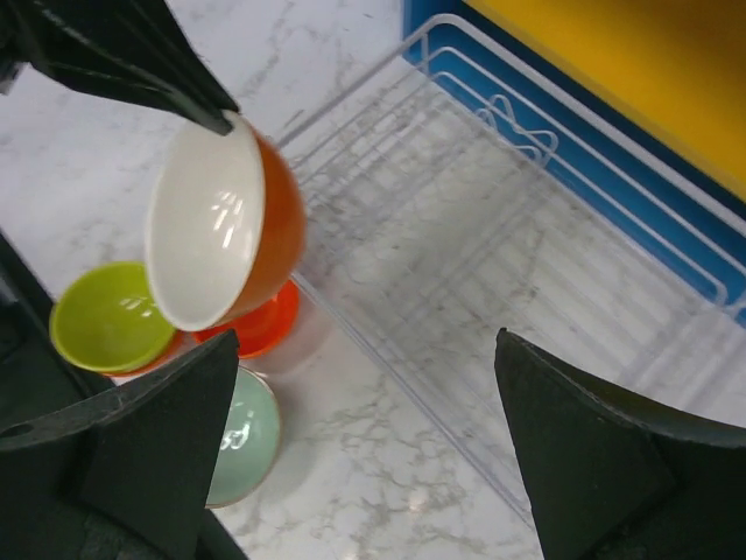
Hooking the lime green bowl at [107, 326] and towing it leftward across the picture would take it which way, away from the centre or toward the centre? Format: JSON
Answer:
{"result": "away from the centre"}
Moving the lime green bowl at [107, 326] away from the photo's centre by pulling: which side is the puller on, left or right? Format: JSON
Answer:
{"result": "left"}
